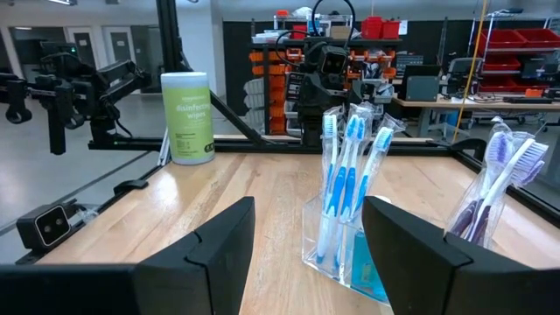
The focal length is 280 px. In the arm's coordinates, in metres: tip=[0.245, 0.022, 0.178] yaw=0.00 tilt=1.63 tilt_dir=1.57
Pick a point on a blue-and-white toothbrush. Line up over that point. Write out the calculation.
Blue-and-white toothbrush: at (381, 141)
Going straight down, the gripper lands: below the image
Offset right in the image ≈ 0.112 m
Offset up in the image ≈ 0.235 m
Image right, in the arm's axes = (cos(yaw), sin(yaw)) = (cos(0.00), sin(0.00)) = (1.000, 0.000)
Image up, in the arm's axes = (-sin(yaw), cos(yaw)) = (0.000, 1.000)
Move = offset right × image right + offset up × image up = 0.112 × (1.000, 0.000) + 0.235 × (0.000, 1.000) = (0.112, 0.235) m
Goal = tip + move = (0.245, 0.022) + (0.112, 0.235) = (0.357, 0.257) m
Length of the move = √(0.112² + 0.235²) = 0.260 m
Lined up before the move (within 0.02 m)? 0.260 ≥ 0.02, so no
